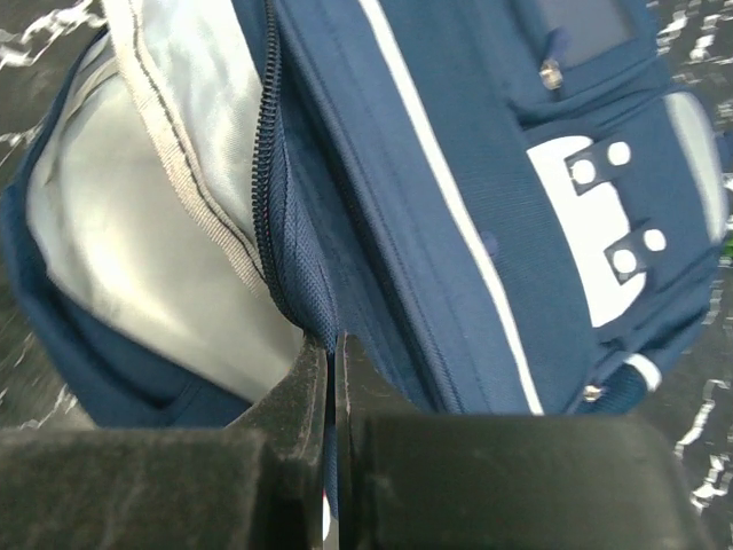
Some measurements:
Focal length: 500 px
Question: Which is the more distant of the spot at pixel [389, 405] and the spot at pixel [112, 196]?
A. the spot at pixel [112, 196] B. the spot at pixel [389, 405]
Answer: A

Question: What's the distance from my viewpoint to the spot at pixel [620, 33]?
A. 95 cm B. 57 cm C. 34 cm D. 158 cm
Answer: C

Question: Which one is closer up, the spot at pixel [195, 155] or the spot at pixel [60, 94]?
A. the spot at pixel [195, 155] B. the spot at pixel [60, 94]
Answer: A

Question: How far from the spot at pixel [14, 407] is the spot at pixel [389, 405]?
A. 47 cm B. 29 cm
Answer: B

Question: If I'm looking through this camera, how far away is the spot at pixel [464, 131]?
A. 13 cm B. 26 cm C. 18 cm D. 9 cm
Answer: B

Question: In this photo, does the spot at pixel [14, 407] lie less than 13 cm from the point the shot was taken from?
A. Yes B. No
Answer: B

Question: How far off is the spot at pixel [464, 131] from the spot at pixel [195, 155]?
A. 5 cm B. 16 cm C. 9 cm D. 29 cm
Answer: B

